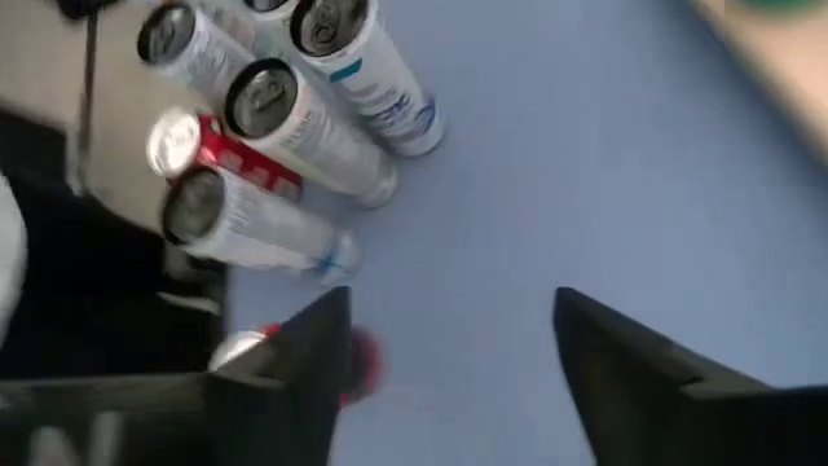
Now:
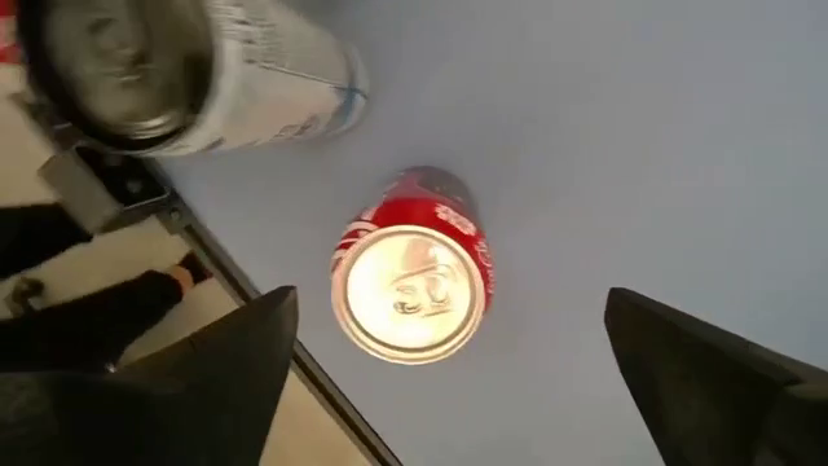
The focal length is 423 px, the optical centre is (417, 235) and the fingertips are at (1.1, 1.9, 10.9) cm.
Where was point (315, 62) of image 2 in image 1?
[291, 239]
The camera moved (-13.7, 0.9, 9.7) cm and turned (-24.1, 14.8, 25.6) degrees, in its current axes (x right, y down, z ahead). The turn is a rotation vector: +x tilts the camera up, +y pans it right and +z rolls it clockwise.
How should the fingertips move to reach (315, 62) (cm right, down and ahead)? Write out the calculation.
In image 1: (291, 239)
Lens distortion: small
With the camera's turn undone = (291, 239) rotated by (24.1, -14.8, -25.6) degrees = (123, 141)
Shift in x = 123 − 315 = -192 px
Pixels from centre = 123 − 417 = -294 px
Depth = (focal length × move right − pixels from centre × move ahead) / shift = (423 × (-13.7) − (-294) × 9.7) / (-192) = (-5795.1 − (-2851.8)) / (-192) = -2943.3 / (-192) = 15.3 cm
Right of the camera = (x − centre x) × depth / focal length = (315 − 417) × 15.3 / 423 = -3.7 cm
Down from the camera = (y − centre y) × depth / focal length = (62 − 235) × 15.3 / 423 = -6.3 cm
From the fingertips = (right, down, depth) − fingertips = (-3.7, -6.3, 15.3) − (1.1, 1.9, 10.9) = (-4.8, -8.2, 4.4) cm
Between the fingers? no
